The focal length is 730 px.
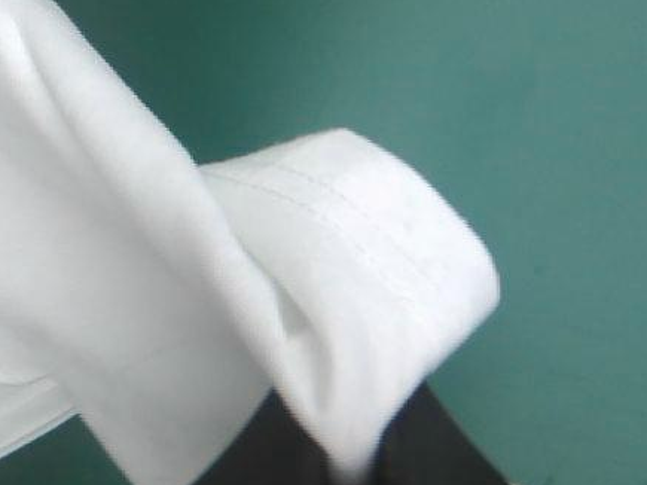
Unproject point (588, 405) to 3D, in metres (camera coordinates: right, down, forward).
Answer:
(0.101, 0.062, 0.284)

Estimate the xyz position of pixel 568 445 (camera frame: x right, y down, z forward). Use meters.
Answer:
(0.094, 0.077, 0.286)

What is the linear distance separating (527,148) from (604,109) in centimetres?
3.3

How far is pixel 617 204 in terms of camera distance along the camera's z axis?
0.28 metres

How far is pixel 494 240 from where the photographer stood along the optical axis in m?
0.28

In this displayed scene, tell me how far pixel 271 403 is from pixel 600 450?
0.745 feet

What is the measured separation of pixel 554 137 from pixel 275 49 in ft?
0.37

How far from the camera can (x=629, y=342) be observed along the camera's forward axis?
11.11 inches

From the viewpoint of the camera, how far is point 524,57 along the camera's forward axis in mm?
279

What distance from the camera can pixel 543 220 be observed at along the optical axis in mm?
282

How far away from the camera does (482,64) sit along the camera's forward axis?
28.0 cm

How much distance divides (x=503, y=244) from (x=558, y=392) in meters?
0.06

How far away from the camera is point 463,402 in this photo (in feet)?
0.94

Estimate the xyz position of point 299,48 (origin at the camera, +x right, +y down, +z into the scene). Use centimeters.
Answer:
(-0.9, -7.6, 28.4)

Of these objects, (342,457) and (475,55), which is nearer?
(342,457)

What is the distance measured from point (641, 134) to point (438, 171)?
0.258ft

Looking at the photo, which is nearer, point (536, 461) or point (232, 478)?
point (232, 478)

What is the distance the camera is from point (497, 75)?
0.28 metres

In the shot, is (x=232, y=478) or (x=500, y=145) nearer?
(x=232, y=478)

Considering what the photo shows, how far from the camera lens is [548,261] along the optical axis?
282mm
